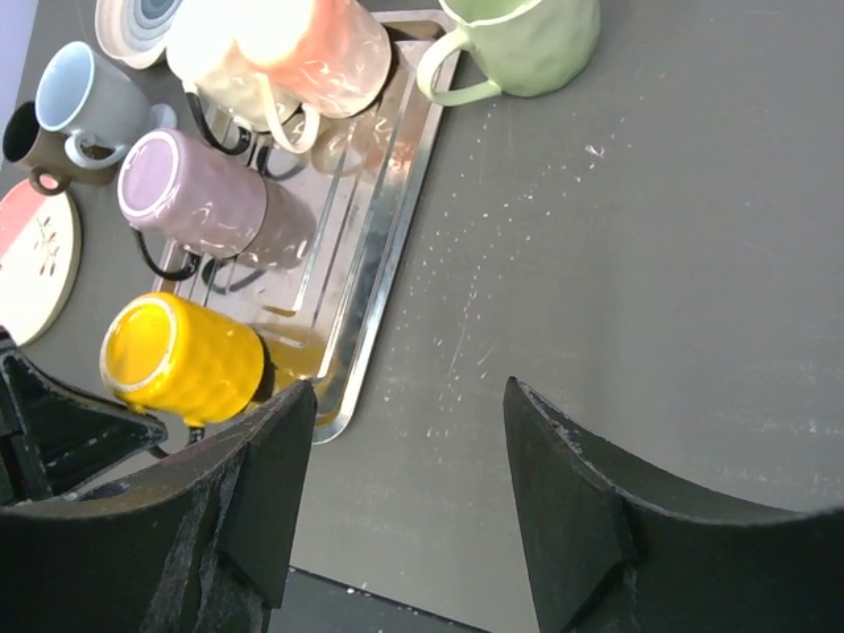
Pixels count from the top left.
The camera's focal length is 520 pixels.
Query: Is it true that the yellow mug is anywhere but the right half of the image?
Result: yes
Query: If the gripper swept sideways toward the yellow mug, which of its sides, right or left, would the gripper reach first, as seen from the camera?
Result: right
